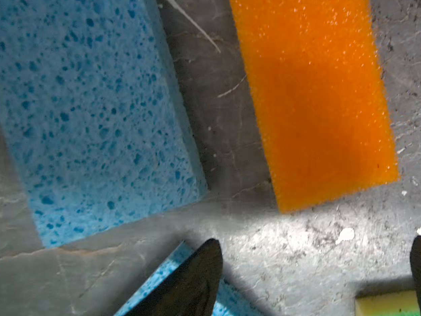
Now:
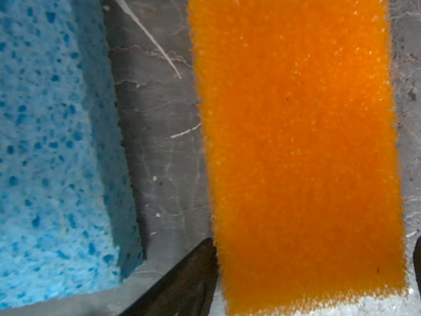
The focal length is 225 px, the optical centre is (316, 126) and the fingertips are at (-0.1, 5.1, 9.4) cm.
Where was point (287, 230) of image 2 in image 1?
[313, 143]
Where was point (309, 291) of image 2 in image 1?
[333, 186]
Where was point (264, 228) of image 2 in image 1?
[297, 142]
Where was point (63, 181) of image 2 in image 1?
[153, 128]
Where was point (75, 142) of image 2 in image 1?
[158, 100]
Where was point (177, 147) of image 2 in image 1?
[223, 104]
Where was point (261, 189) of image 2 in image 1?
[292, 115]
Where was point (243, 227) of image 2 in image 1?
[283, 143]
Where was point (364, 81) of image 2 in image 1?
[354, 35]
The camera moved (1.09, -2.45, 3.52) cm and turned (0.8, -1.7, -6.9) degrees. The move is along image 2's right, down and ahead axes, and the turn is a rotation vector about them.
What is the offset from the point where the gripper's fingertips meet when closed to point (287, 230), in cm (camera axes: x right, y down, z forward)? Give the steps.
Same point in image 1: (313, 143)
Lens distortion: small
Corrected for the turn = (313, 143) rotated by (-0.8, 1.7, 6.9) degrees = (317, 146)
Shift in y = 146 - 230 = -84 px
Pixels from centre = 146 - 126 = 20 px
Depth = (focal length * move down - pixels from centre * move ahead) / shift = (225 * (-2.45) - 20 * 3.52) / (-84) = (-551.25 - 70.4) / (-84) = -621.65 / (-84) = 7.4 cm
Right of the camera ~ -1.0 cm
Down from the camera ~ 3.2 cm
Offset = (right, down, depth) - fingertips = (-1.0, 3.2, 7.4) - (-0.1, 5.1, 9.4) = (-0.9, -1.9, -2.0) cm
Between the fingers? no
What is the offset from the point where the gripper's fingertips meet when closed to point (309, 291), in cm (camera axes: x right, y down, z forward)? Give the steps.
Same point in image 1: (333, 186)
Lens distortion: small
Corrected for the turn = (333, 186) rotated by (-0.8, 1.7, 6.9) degrees = (332, 192)
Shift in y = 192 - 291 = -99 px
Pixels from centre = 192 - 126 = 66 px
Depth = (focal length * move down - pixels from centre * move ahead) / shift = (225 * (-2.45) - 66 * 3.52) / (-99) = (-551.25 - 232.32) / (-99) = -783.57 / (-99) = 7.9 cm
Right of the camera ~ -0.2 cm
Down from the camera ~ 5.5 cm
Offset = (right, down, depth) - fingertips = (-0.2, 5.5, 7.9) - (-0.1, 5.1, 9.4) = (-0.1, 0.4, -1.5) cm
Between the fingers? yes
